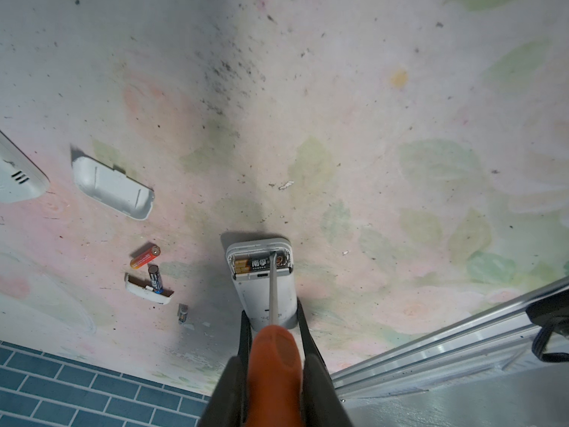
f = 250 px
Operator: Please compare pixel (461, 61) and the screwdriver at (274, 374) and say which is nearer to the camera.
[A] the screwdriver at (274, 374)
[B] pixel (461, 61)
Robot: [A]
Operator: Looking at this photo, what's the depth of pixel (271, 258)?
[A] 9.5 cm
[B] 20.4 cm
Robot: [B]
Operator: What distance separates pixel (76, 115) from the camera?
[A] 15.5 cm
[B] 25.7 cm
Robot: [A]
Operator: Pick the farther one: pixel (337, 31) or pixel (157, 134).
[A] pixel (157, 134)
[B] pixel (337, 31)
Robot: [A]
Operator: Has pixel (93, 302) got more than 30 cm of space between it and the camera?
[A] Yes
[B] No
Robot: [A]
